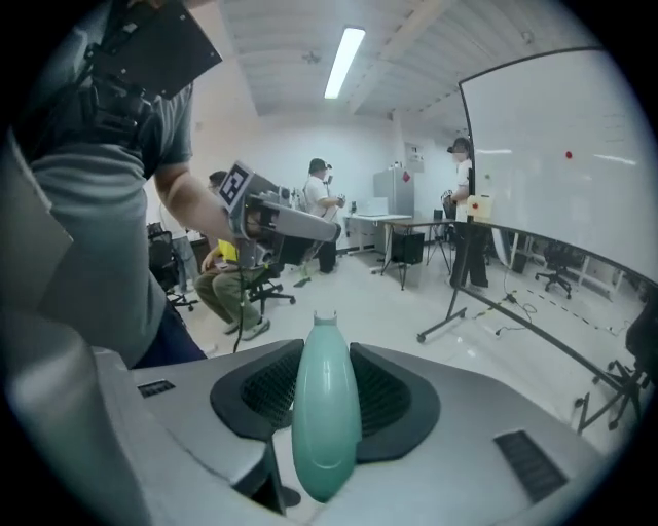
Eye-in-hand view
<question>Depth-wise, which is further back, the spot at (249, 332) or the spot at (288, 312)? Reply in plain English.</question>
<answer>As for the spot at (249, 332) and the spot at (288, 312), the farther away is the spot at (288, 312).</answer>
<question>Depth-wise, which is further back, the spot at (341, 164) or the spot at (228, 327)? Reply in plain English.</question>
<answer>As for the spot at (341, 164) and the spot at (228, 327), the farther away is the spot at (341, 164).</answer>
<question>How far is the spot at (318, 136) from the spot at (249, 332), in m? No need to be exact. Reply in plain English.</question>
<answer>A straight line from the spot at (318, 136) to the spot at (249, 332) would be 3.8 metres long.</answer>
<question>Find the distance between the spot at (213, 152) and the camera. [m] No need to be exact. Reply in plain English.</question>
<answer>The picture puts the spot at (213, 152) at a depth of 2.6 metres.</answer>
